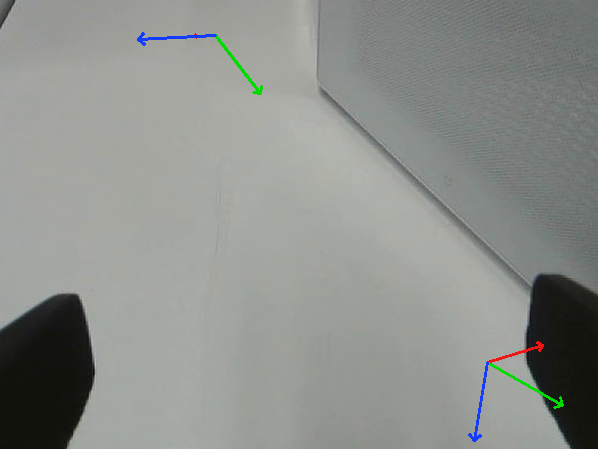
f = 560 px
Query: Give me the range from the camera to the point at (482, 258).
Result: 0.430 metres
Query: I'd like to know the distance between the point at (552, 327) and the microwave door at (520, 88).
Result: 0.251 metres
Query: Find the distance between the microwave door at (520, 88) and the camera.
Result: 0.327 metres
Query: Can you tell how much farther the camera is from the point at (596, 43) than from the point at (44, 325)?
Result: 0.168 metres
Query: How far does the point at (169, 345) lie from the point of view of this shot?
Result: 0.392 metres
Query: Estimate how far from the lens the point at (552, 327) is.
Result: 0.112 metres
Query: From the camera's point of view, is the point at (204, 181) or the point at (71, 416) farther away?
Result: the point at (204, 181)
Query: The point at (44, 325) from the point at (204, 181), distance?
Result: 0.380 metres
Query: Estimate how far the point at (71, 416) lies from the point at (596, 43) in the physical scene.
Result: 0.279 metres
